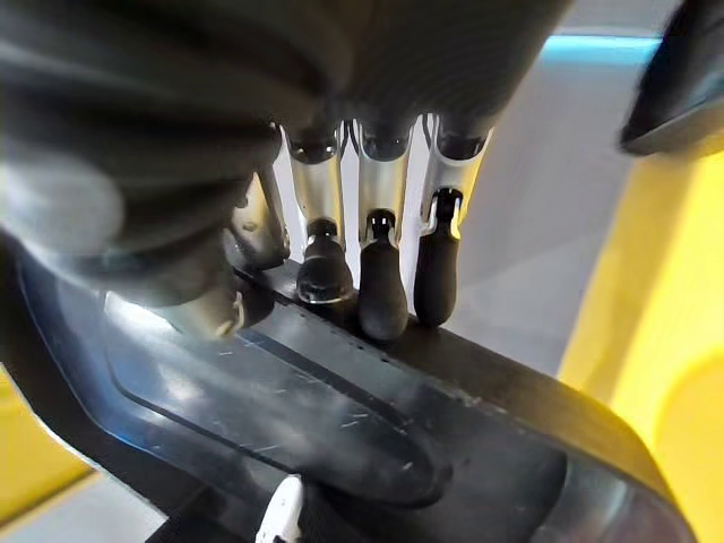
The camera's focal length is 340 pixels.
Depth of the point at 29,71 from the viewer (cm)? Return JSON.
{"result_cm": 3.5}

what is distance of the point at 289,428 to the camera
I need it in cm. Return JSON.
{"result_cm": 18.7}

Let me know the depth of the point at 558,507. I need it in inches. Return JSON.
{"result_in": 5.5}

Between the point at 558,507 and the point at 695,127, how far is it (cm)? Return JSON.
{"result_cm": 22.9}

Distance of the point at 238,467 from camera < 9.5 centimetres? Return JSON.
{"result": false}

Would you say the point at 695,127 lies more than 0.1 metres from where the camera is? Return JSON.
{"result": true}

